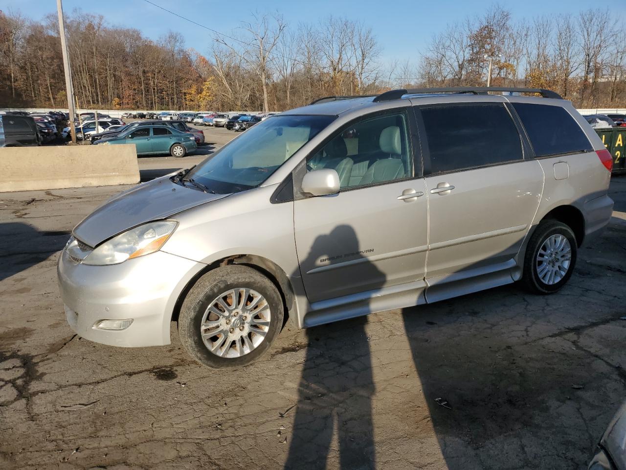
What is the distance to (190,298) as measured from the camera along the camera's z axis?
3371 millimetres

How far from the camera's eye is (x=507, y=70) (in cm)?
4544

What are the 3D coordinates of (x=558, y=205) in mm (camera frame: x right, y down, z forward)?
(2384, -283, 4734)

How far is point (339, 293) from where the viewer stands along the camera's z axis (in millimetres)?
3885

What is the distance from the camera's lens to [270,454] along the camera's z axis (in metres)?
2.74

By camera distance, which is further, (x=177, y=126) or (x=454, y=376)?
(x=177, y=126)

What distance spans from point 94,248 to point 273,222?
1.27 m

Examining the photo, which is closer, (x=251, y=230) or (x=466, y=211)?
(x=251, y=230)

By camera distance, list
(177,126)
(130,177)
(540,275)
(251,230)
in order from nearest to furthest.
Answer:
(251,230)
(540,275)
(130,177)
(177,126)

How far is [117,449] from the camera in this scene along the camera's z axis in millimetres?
2766

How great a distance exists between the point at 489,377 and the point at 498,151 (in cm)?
210

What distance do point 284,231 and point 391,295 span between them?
1130mm

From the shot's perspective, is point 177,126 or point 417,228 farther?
point 177,126

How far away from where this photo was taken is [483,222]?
4332 mm

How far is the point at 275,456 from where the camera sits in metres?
2.72

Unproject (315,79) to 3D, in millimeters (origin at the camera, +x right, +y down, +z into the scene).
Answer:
(296, -17098, 53625)

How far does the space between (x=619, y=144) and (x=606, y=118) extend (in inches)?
475

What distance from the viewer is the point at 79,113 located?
4994 centimetres

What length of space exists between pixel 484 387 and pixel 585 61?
54842 mm

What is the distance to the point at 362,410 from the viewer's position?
314cm

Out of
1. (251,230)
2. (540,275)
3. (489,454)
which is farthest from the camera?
(540,275)

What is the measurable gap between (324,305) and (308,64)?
53209 mm

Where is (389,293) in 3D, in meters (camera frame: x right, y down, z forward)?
(0.64, 0.49, 4.04)
